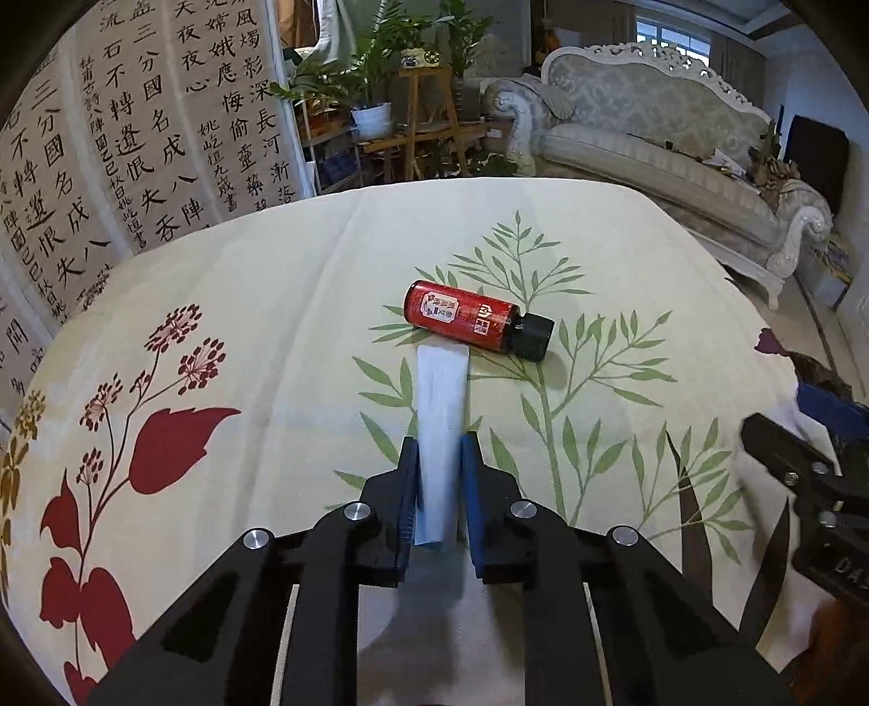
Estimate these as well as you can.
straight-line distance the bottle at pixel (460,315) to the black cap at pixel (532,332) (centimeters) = 3.4
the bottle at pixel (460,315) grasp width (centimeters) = 2.3
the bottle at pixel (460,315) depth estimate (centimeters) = 15.2
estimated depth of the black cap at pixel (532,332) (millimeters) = 145
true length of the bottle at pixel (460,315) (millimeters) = 71
